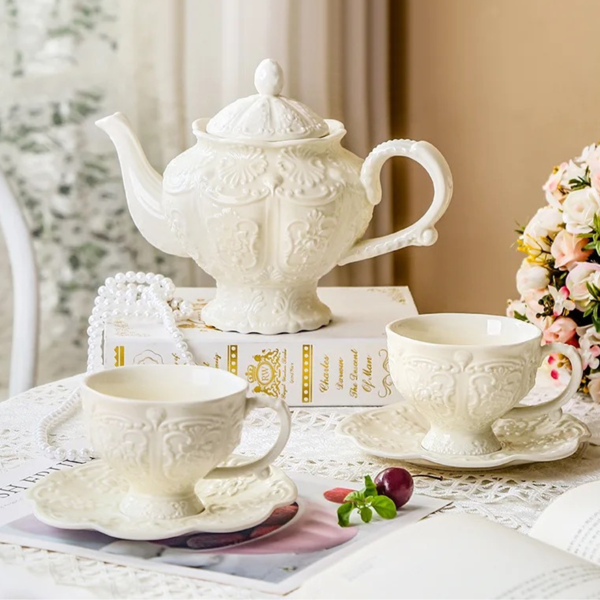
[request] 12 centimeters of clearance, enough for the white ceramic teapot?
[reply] no
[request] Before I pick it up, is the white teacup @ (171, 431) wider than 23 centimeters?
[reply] no
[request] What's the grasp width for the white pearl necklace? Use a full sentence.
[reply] The estimated width of the white pearl necklace is 8.3 centimeters.
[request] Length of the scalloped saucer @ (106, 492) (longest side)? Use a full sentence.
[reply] The estimate for the length of the scalloped saucer @ (106, 492) is 14.2 centimeters.
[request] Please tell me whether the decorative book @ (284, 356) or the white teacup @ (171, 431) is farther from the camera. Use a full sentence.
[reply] Between the decorative book @ (284, 356) and the white teacup @ (171, 431), the more distant from the lens is the decorative book.
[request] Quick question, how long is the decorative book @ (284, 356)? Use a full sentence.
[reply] Measured end to end, the decorative book @ (284, 356) is approximately 19.9 centimeters.
